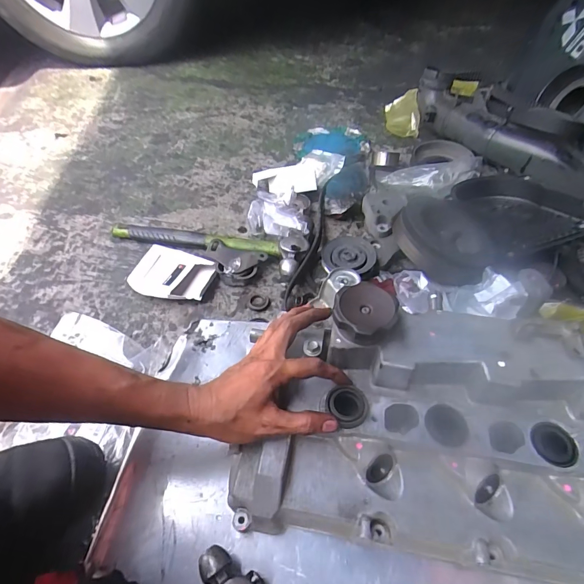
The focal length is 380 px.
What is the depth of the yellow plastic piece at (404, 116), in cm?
107.2
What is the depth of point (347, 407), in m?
0.384
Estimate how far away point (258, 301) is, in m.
0.618
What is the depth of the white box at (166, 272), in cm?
63.6
